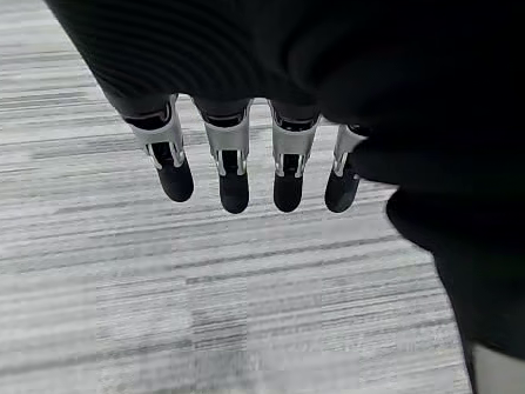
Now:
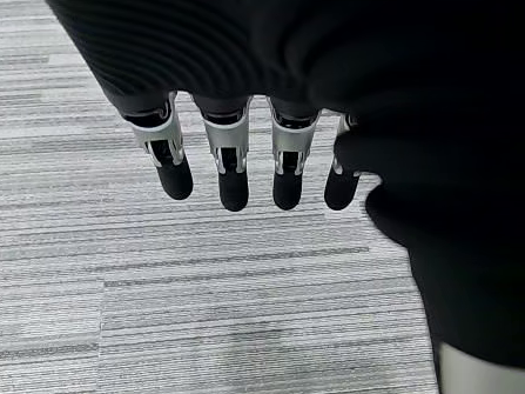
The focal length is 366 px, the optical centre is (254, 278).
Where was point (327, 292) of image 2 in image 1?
[401, 273]
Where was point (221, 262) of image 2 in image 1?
[296, 252]
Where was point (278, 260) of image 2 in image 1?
[351, 246]
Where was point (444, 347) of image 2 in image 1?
on the gripper
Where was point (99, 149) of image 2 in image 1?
hidden
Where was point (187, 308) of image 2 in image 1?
[272, 299]
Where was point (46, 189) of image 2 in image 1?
[109, 190]
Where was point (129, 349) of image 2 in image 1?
[223, 343]
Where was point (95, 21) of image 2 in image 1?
on the gripper
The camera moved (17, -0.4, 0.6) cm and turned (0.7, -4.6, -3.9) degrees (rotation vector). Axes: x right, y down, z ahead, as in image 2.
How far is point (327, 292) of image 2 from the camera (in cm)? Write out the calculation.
Match in image 1: (401, 273)
Lens distortion: small
With the camera's turn undone = (401, 273) rotated by (-0.7, 4.6, 3.9) degrees = (436, 289)
Parallax in x = 436 - 327 = 109 px
Pixels from centre = 436 - 254 = 182 px
Depth = (focal length * move right - pixels from centre * move ahead) / parallax = (366 * 17 - 182 * 0.6) / 109 = (6222 - 109.2) / 109 = 6112.8 / 109 = 56.1 cm
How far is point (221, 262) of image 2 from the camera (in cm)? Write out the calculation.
Match in image 1: (296, 252)
Lens distortion: small
With the camera's turn undone = (296, 252) rotated by (-0.7, 4.6, 3.9) degrees = (328, 260)
Parallax in x = 328 - 221 = 107 px
Pixels from centre = 328 - 254 = 74 px
Depth = (focal length * move right - pixels from centre * move ahead) / parallax = (366 * 17 - 74 * 0.6) / 107 = (6222 - 44.4) / 107 = 6177.6 / 107 = 57.7 cm
